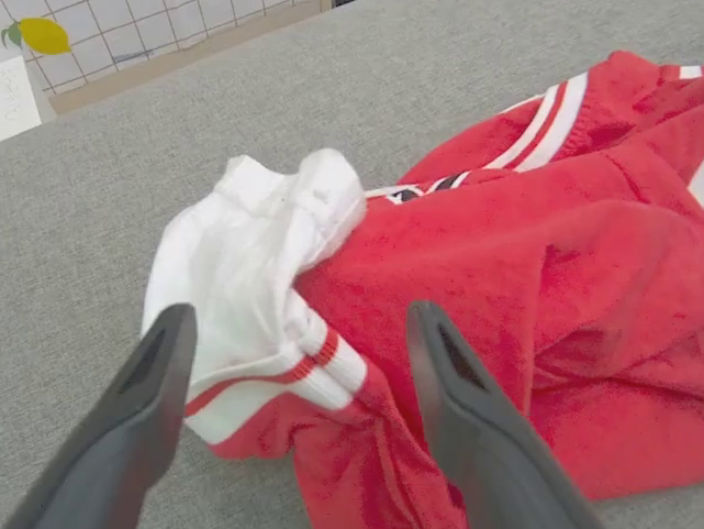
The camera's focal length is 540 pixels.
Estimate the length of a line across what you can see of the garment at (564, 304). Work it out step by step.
True size ~ 15.2 cm
Edge pixels: (495, 117), (635, 492)
Size in the image = sqrt((635 - 495)**2 + (492 - 117)**2) = 400 px
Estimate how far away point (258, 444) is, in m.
0.149
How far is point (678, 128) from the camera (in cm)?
20.6
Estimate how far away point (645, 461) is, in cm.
15.8
